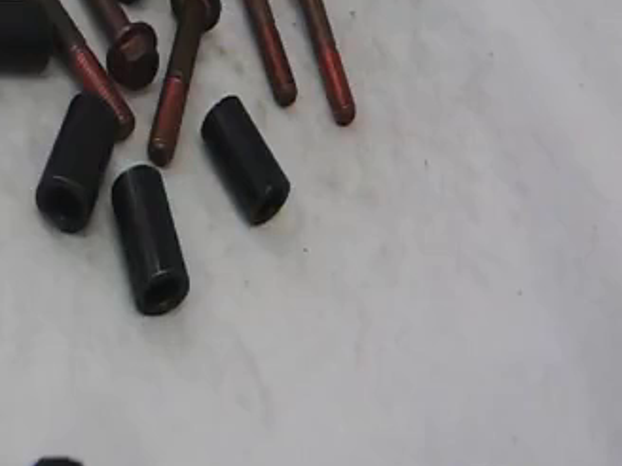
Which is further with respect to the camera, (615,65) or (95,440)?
(615,65)

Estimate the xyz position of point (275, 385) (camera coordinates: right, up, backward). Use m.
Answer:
(-0.009, -0.039, -0.235)

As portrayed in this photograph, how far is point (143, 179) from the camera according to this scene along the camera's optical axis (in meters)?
0.234

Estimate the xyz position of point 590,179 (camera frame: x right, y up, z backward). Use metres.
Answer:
(0.104, 0.020, -0.358)

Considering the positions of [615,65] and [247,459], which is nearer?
[247,459]

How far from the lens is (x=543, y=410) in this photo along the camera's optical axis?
0.896ft

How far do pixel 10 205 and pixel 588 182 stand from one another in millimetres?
219

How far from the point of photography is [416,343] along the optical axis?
0.265m

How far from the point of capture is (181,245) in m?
0.231

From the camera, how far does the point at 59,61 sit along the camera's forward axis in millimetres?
260

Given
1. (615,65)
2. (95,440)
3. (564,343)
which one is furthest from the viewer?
(615,65)

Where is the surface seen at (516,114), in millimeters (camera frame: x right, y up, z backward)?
(78, 45, -361)

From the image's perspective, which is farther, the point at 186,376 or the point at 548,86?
the point at 548,86

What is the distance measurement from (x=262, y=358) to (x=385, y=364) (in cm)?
3.7

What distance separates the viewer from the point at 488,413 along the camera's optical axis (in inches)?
10.33

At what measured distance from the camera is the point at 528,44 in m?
0.397

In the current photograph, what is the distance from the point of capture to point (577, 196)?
13.66 inches

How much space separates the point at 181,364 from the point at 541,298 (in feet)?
0.433

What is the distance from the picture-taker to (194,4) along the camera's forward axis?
0.943 feet

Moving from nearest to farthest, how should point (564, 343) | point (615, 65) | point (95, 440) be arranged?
point (95, 440) → point (564, 343) → point (615, 65)

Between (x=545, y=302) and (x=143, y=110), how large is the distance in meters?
0.140

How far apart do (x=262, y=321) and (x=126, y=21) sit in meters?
0.098
